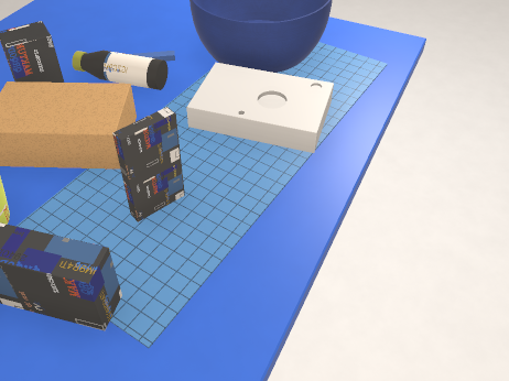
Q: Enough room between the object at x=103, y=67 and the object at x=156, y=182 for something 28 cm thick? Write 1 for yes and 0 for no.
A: 0
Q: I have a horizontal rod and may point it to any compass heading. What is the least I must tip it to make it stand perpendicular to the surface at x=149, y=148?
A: around 0 deg
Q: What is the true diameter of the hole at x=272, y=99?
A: around 4 cm
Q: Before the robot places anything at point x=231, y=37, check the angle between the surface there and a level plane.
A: around 85 deg
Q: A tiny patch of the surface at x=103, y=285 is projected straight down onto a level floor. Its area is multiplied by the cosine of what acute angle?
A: around 90 deg
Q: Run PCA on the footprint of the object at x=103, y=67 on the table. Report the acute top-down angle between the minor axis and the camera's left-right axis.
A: around 75 deg
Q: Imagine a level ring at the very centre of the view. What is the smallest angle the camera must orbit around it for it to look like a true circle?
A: around 43 deg
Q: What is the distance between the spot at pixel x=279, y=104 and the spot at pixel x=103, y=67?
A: around 27 cm
